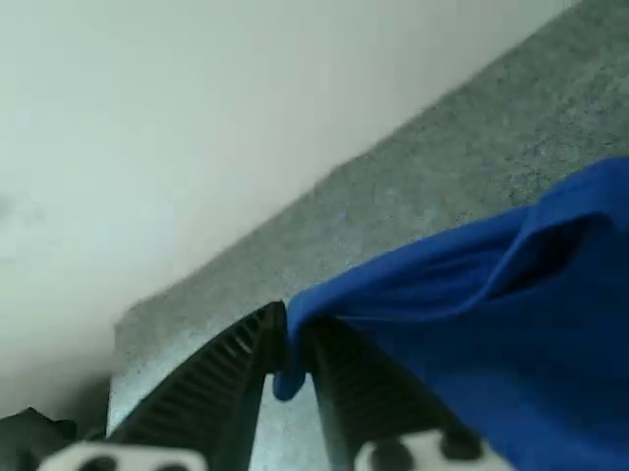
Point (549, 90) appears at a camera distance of 37.6 cm.
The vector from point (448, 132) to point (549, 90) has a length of 8.8 cm.
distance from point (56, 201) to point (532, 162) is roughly 41.7 cm
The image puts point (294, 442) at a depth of 37.8 cm.
